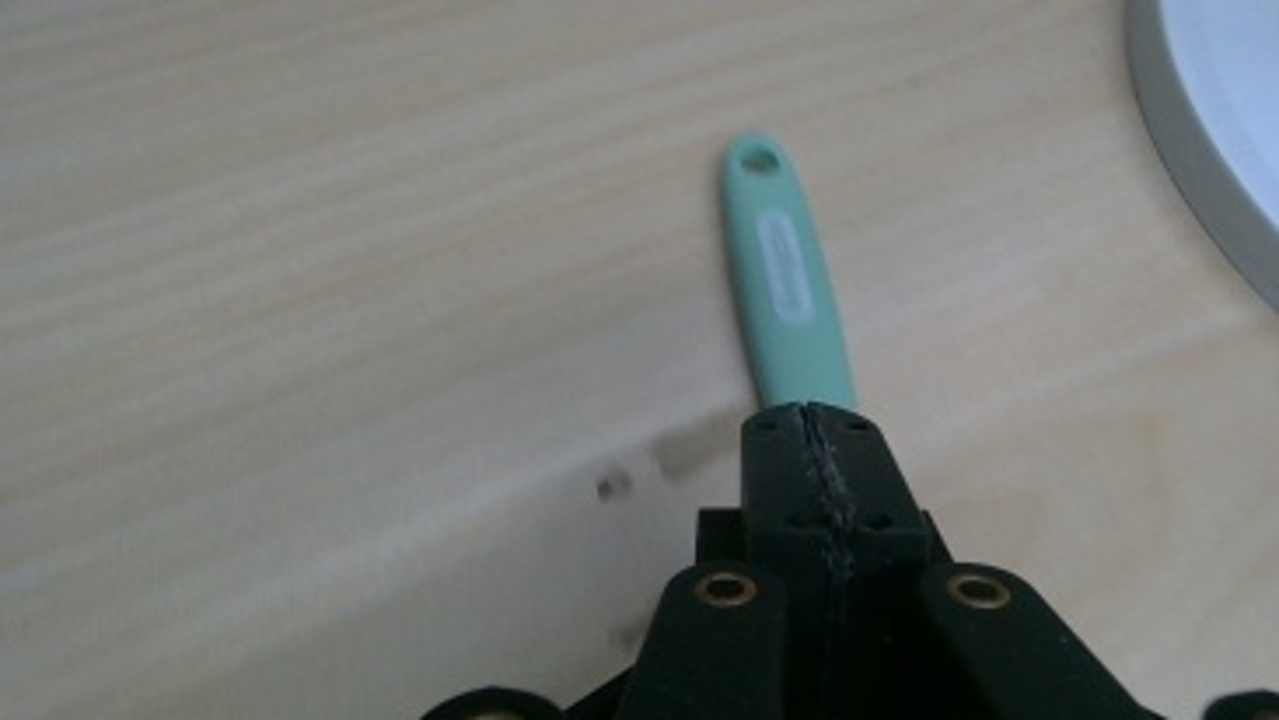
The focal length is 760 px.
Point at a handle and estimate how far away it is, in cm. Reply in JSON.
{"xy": [781, 277], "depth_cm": 14.5}
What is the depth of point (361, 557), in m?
0.12
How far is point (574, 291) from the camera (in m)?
0.15
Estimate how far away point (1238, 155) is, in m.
0.16
